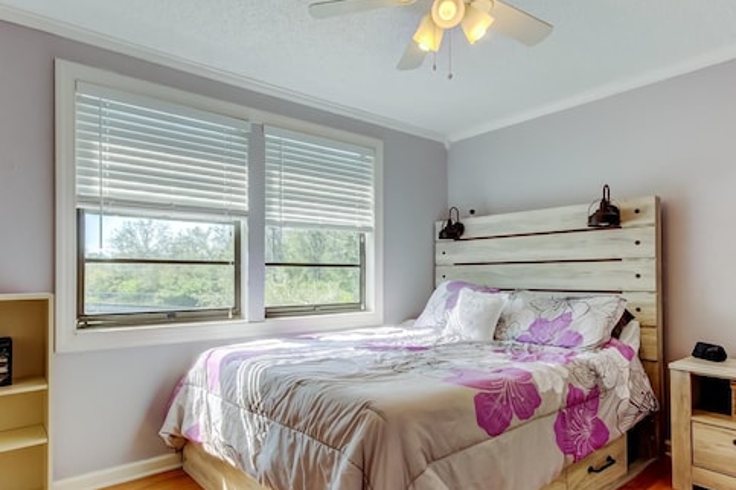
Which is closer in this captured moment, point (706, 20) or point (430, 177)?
point (706, 20)

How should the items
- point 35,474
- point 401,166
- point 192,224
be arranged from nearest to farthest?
point 35,474, point 192,224, point 401,166

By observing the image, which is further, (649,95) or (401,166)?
(401,166)

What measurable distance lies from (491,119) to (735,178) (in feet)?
5.67

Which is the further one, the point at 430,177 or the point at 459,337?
the point at 430,177

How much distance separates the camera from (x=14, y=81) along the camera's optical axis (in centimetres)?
226

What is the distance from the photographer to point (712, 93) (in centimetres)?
285

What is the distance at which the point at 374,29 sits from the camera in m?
2.46

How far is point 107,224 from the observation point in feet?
8.41

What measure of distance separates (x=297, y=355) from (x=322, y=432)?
0.76m

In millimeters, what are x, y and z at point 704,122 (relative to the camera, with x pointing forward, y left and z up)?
(2879, -2011, 732)

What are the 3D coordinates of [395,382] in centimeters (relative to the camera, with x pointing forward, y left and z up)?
(180, -10, -54)

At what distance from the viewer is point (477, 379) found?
1.87 metres

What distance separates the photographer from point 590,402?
2.23 meters

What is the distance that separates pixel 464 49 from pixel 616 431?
2189mm

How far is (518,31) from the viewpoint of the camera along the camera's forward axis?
2.03 m

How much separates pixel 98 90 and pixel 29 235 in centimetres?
84

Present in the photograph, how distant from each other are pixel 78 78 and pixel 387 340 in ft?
7.40

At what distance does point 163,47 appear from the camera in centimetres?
263

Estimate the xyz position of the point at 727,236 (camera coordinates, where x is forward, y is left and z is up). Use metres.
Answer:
(2.75, -2.06, 0.05)

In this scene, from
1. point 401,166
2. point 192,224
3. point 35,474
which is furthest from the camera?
point 401,166

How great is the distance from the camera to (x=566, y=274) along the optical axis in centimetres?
328

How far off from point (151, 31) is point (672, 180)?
318cm
